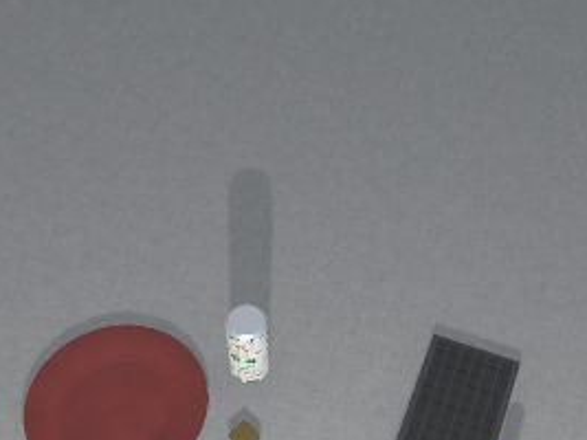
Operator: Any idea how far the plate at [115, 408] is from the can at [247, 342]?
(A) 0.31 metres
(B) 0.22 metres
Robot: B
Operator: Figure out whether the can at [247, 342] or the spot at pixel [271, 227] is nearer the camera.
(A) the spot at pixel [271, 227]
(B) the can at [247, 342]
Robot: B
Operator: In this picture, how far from the camera is the spot at pixel [438, 368]?
(A) 0.56 metres
(B) 1.43 metres
(C) 0.35 metres
(D) 0.89 metres
Robot: B
Operator: Tell me how far into the scene the plate at [115, 408] sits, measured from the camera.
(A) 2.48 metres
(B) 1.42 metres
Robot: B
